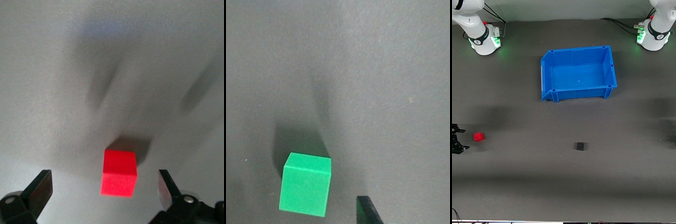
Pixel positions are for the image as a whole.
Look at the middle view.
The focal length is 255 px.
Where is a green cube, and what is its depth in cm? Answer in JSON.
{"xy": [305, 184], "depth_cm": 18.5}
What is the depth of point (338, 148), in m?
0.212
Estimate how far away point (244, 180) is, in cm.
22.4
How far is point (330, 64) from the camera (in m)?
0.201
